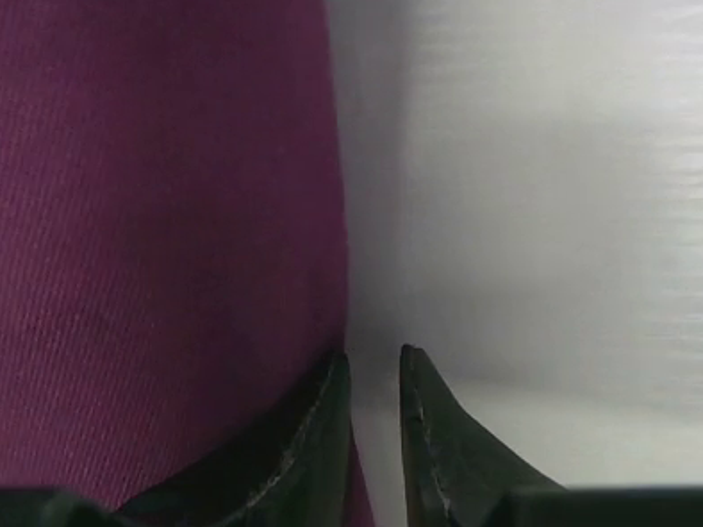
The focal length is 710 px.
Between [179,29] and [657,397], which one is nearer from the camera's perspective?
[179,29]

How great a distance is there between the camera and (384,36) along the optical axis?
0.410 ft

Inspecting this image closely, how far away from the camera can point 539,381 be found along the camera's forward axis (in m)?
0.147

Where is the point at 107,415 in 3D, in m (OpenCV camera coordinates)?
(-0.041, 0.026, 0.122)

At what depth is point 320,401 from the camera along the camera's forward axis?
11.2 centimetres

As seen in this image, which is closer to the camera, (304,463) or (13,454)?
(304,463)

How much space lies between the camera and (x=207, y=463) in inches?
3.47

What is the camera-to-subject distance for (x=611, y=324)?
5.36 inches

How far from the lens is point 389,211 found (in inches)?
5.52

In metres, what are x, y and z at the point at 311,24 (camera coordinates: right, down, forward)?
(-0.007, -0.042, 0.125)

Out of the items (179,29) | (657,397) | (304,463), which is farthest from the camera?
(657,397)

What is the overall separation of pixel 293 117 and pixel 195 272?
3.2 cm

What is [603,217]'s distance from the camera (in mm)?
127

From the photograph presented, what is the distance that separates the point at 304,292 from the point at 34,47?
0.061 m

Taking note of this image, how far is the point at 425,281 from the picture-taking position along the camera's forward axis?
0.145 metres

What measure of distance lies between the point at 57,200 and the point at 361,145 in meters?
0.054

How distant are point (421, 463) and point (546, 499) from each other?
57 mm

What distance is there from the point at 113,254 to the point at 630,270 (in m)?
0.093

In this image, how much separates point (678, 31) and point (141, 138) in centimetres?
8.8

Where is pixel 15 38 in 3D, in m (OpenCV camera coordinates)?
(-0.053, -0.036, 0.115)

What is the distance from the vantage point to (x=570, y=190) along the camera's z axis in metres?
0.127

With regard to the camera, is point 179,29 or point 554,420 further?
point 554,420

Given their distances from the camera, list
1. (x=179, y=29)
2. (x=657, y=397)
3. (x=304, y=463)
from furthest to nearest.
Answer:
1. (x=657, y=397)
2. (x=179, y=29)
3. (x=304, y=463)
